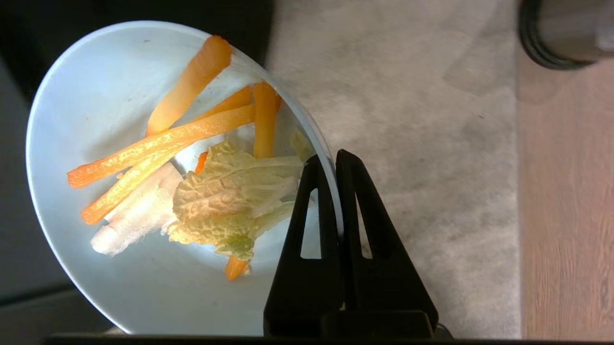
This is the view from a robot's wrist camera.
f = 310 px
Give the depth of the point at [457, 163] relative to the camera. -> 0.740 metres
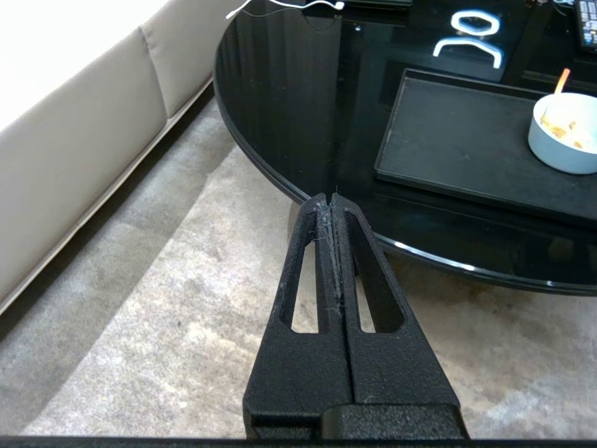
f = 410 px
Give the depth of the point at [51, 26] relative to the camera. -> 0.836 metres
